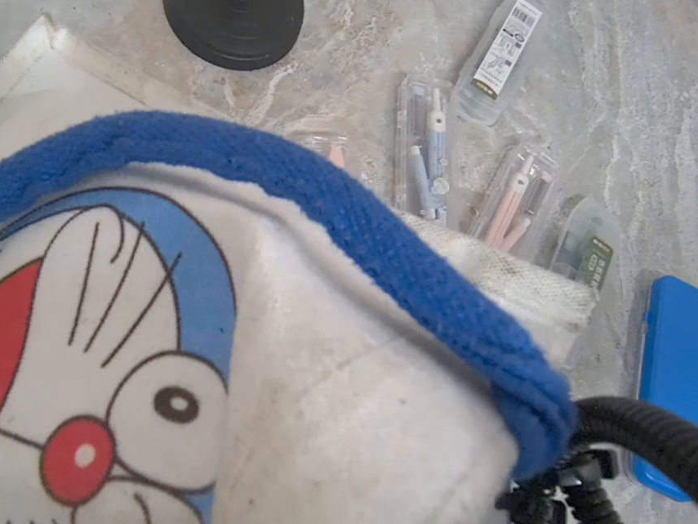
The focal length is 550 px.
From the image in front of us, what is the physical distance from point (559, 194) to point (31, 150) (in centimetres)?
44.7

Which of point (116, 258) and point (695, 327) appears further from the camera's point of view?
point (695, 327)

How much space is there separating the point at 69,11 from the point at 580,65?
0.443m

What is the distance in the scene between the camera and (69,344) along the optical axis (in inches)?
4.84

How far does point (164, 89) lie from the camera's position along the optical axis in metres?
0.385

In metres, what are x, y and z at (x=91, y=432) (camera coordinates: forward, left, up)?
(0.118, 0.060, -0.038)

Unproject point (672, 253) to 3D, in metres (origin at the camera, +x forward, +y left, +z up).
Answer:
(0.533, -0.256, 0.004)

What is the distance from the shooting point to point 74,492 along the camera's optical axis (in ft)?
0.375

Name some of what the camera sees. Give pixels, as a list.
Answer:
- canvas bag (339, 459)

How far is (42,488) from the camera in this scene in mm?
114

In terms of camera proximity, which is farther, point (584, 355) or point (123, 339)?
point (584, 355)

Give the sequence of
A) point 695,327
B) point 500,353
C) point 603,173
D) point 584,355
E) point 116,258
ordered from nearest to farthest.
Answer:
point 500,353
point 116,258
point 584,355
point 695,327
point 603,173

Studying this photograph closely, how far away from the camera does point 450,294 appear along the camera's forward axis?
0.116m

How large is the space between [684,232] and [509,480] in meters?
0.506

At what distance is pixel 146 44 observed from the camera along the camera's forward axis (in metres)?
0.393

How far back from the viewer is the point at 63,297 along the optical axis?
4.95 inches

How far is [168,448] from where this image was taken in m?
0.119

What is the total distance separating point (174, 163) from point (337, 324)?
5.8 cm
